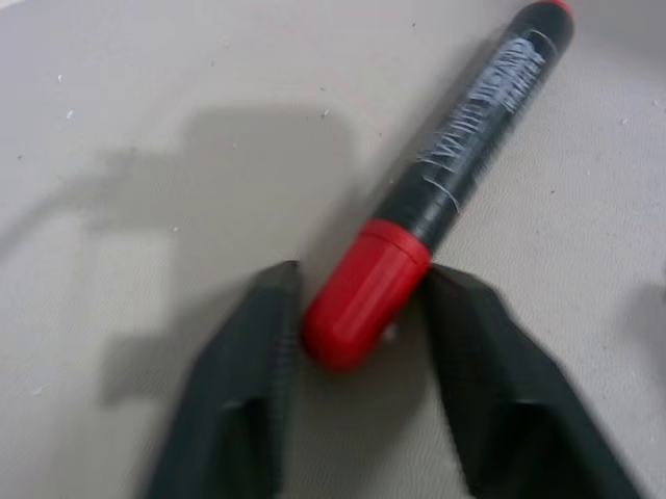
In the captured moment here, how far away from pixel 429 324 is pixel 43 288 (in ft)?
0.313

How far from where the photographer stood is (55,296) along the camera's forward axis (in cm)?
10.1

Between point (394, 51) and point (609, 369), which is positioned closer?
point (609, 369)

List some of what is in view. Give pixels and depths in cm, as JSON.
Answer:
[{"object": "red cap", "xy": [364, 296], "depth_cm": 8.6}]

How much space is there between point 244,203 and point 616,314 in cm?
9.8

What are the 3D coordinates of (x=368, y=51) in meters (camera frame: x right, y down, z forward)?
(0.012, -0.064, 0.130)

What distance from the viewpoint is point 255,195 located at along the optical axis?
11.2cm

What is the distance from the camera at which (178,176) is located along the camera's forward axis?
11.4 centimetres

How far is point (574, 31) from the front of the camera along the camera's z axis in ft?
0.424

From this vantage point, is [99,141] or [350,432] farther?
[99,141]

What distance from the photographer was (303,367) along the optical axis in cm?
9.3

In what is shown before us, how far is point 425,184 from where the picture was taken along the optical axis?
96mm

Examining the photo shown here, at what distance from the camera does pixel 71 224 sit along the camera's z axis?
0.357 feet

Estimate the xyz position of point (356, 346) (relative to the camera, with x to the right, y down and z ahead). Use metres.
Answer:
(0.005, 0.020, 0.084)

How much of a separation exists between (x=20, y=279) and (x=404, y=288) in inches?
3.77

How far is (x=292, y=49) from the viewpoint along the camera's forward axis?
0.431 feet

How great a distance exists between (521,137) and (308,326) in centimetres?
8.2

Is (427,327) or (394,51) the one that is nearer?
(427,327)
